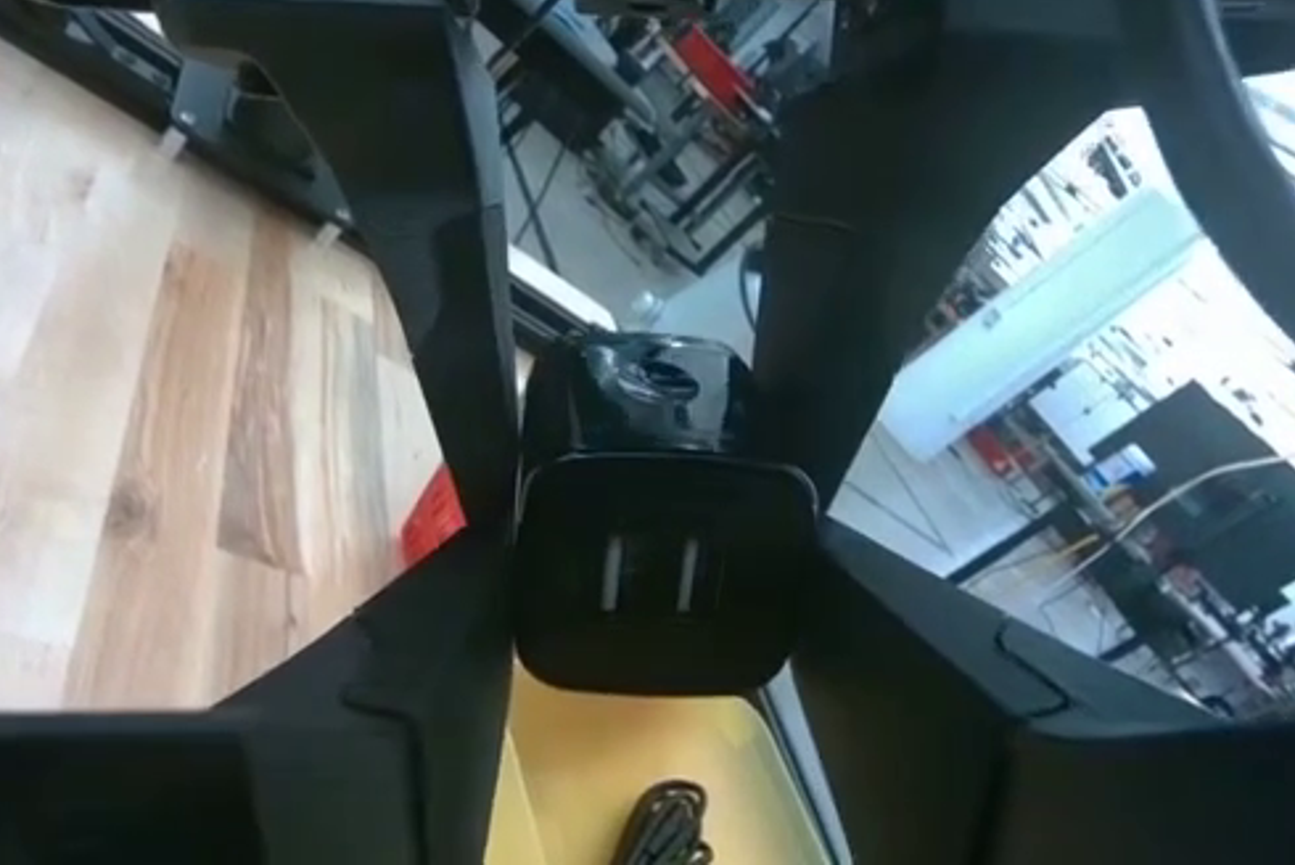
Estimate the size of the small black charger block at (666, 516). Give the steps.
True span ≈ 4.3 cm
Opposite edges: (666, 337), (666, 694)
Span in pixels = 694 - 337 = 357 px
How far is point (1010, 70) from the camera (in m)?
0.08
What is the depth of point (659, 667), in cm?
9.8
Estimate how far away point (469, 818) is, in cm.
7.7
